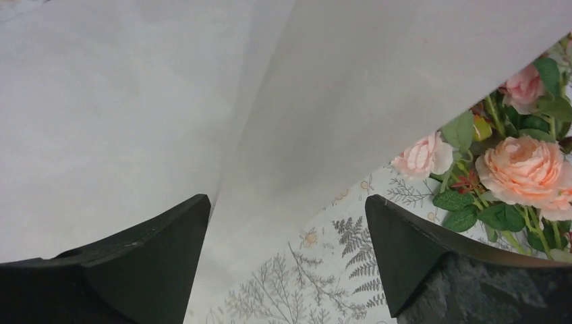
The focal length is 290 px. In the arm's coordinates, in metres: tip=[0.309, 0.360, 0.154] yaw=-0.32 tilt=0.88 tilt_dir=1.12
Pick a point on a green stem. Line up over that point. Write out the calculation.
Green stem: pixel (493, 111)
Spot straight below the gripper: (265, 183)
Offset right in the picture ≈ 0.242 m
Offset up in the picture ≈ 0.075 m
Picture right, in the arm's axes = (cos(yaw), sin(yaw)) = (cos(-0.32), sin(-0.32)) = (0.949, -0.315)
Picture up, in the arm's axes = (-sin(yaw), cos(yaw)) = (0.315, 0.949)
Move = offset right · picture right + offset up · picture up = 0.242 · (0.949, -0.315) + 0.075 · (0.315, 0.949) = (0.253, -0.005) m
Target = tip + move = (0.309, 0.360) + (0.253, -0.005) = (0.562, 0.355) m
Distance to move = √(0.253² + (-0.005)²) = 0.253 m
Already lined up (within 0.02 m)? 0.253 ≥ 0.02, so no
